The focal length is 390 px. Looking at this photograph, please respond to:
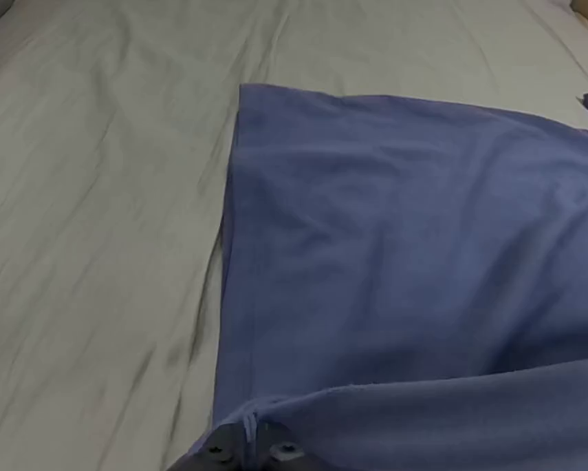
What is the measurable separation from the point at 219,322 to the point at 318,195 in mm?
117

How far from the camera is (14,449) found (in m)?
0.155

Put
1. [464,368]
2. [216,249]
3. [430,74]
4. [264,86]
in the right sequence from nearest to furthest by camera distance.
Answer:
[464,368], [216,249], [264,86], [430,74]

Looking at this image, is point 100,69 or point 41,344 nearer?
point 41,344

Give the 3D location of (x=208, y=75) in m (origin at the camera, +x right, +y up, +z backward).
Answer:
(-0.084, 0.166, -0.375)

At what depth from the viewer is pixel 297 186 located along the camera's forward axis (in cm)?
27.8

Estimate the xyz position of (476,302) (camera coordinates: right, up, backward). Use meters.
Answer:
(0.119, -0.041, -0.235)

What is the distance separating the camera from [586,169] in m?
0.340

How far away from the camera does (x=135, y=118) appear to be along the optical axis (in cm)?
32.7

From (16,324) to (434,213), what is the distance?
29.8 centimetres

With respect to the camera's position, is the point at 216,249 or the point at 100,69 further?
the point at 100,69

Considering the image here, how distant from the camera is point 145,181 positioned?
279 millimetres

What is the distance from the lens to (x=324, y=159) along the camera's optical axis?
29.4cm

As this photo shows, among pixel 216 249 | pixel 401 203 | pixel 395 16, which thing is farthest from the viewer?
pixel 395 16

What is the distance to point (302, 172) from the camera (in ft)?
0.932

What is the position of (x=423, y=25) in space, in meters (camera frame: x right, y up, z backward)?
(0.196, 0.309, -0.510)

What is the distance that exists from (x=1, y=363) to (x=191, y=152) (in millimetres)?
209

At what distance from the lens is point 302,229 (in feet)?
0.848

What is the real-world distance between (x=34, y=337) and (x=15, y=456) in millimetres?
74

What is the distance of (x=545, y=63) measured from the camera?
1.624 feet

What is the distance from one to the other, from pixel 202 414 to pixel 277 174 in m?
0.169

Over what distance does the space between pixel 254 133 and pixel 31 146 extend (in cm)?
21.0

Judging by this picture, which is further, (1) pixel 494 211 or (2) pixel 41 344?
(1) pixel 494 211
